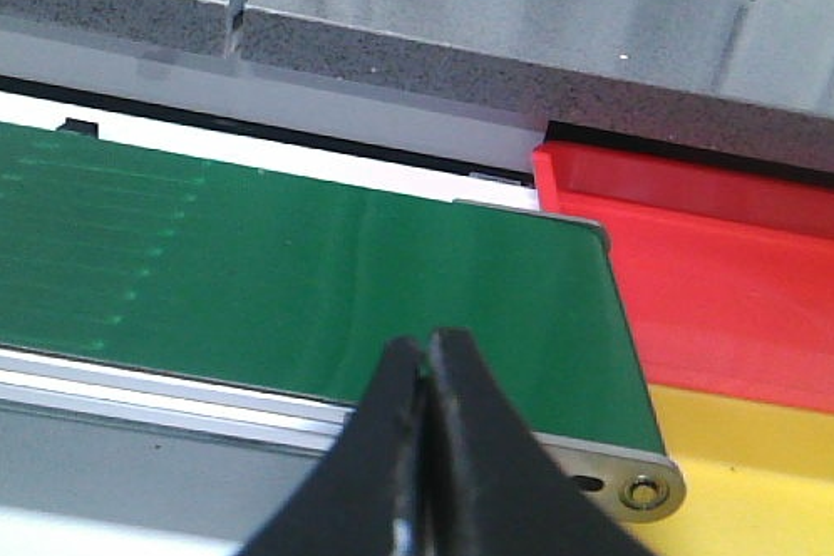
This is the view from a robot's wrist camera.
Input: Which horizontal direction must the yellow tray seen at x=806, y=501 itself travel to be centred in the picture?
Output: Left.
Input: Looking at this photo, which direction (right or left) should the gripper shift to avoid the red tray seen at x=777, y=292?
Output: Left.
Input: As the frame is displayed, does the red tray seen at x=777, y=292 sit down or up from the yellow tray seen at x=806, y=501?
Output: Up.
Input: If the gripper were moved 100 millimetres forward, would its fingertips stop short of the red tray seen at x=777, y=292? Reply YES or NO.
Output: YES.
Input: Would a 100 millimetres advance of the gripper leave its fingertips short of the spot where they're even with the yellow tray seen at x=806, y=501? Reply YES or NO.
Output: YES.
